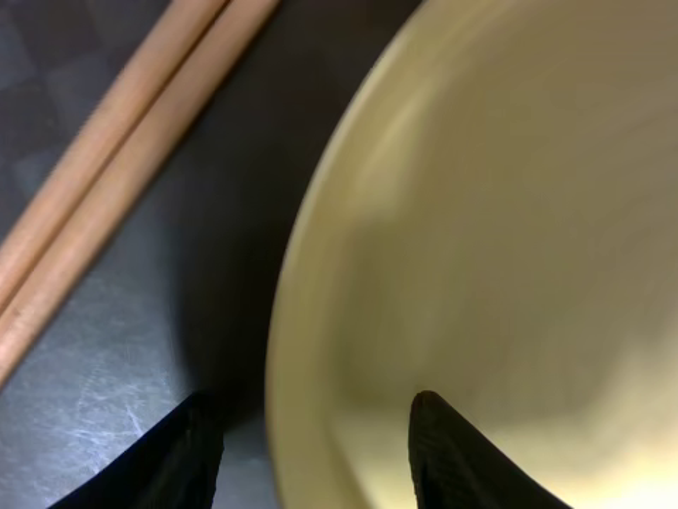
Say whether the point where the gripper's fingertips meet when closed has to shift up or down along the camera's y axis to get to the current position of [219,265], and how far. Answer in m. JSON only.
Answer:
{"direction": "up", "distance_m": 0.032}

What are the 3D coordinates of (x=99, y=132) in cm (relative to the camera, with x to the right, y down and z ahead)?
(-4.5, -2.3, 8.2)

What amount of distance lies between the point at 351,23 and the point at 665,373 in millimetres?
100

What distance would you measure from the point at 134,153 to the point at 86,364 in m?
0.04

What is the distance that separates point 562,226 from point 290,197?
5.6cm

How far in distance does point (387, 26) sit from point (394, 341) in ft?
0.20

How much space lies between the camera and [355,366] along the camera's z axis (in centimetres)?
9.5

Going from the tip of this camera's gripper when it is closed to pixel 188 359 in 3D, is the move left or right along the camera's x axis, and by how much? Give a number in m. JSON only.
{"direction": "left", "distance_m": 0.024}

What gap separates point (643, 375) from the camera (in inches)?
4.12

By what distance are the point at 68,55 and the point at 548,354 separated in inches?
4.41

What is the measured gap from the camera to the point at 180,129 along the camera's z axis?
3.31 inches

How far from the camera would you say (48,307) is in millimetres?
87

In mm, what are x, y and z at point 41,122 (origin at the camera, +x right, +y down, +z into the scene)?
(-55, -24, 81)

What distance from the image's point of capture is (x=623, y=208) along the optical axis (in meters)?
0.10

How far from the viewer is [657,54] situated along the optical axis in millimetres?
92

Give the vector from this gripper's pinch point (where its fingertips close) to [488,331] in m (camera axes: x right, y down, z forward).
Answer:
(0.038, -0.018, 0.003)

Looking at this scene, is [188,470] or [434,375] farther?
[434,375]

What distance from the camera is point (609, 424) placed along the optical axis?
106mm

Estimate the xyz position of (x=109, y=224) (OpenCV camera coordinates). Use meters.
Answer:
(-0.044, -0.006, 0.086)

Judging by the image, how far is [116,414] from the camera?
94 mm

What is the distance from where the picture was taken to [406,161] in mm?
89

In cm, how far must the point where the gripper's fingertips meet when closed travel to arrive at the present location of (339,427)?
0.8

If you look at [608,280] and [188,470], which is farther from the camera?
[608,280]
